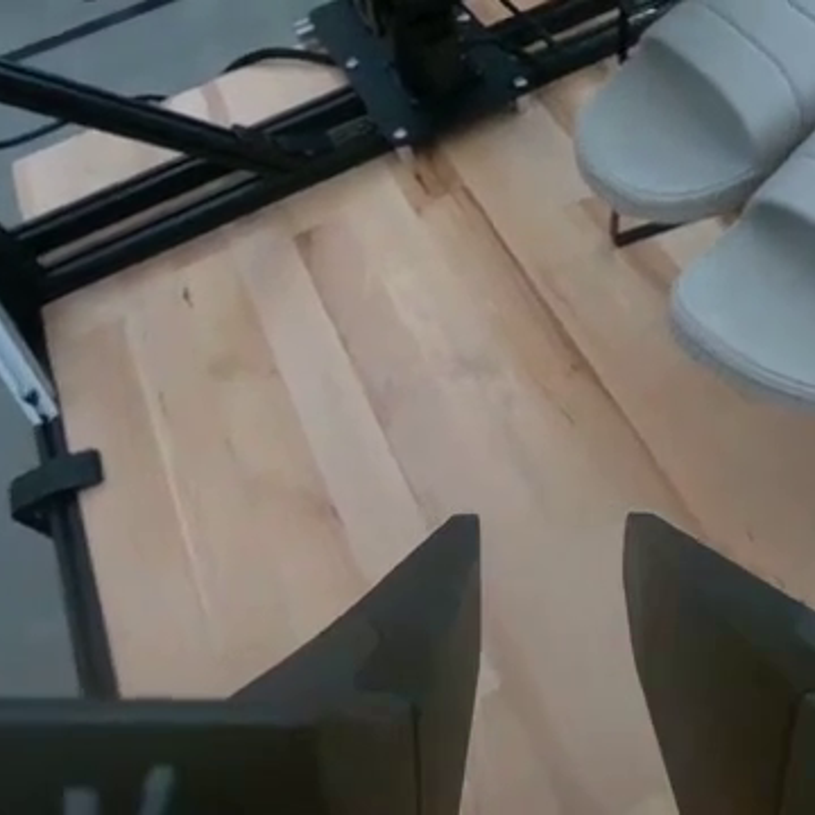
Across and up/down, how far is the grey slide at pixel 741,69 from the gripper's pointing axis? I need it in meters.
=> 0.089m to the right, then 0.083m up
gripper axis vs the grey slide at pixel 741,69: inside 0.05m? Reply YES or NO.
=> NO
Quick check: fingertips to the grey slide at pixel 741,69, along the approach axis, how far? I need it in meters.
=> about 0.225m
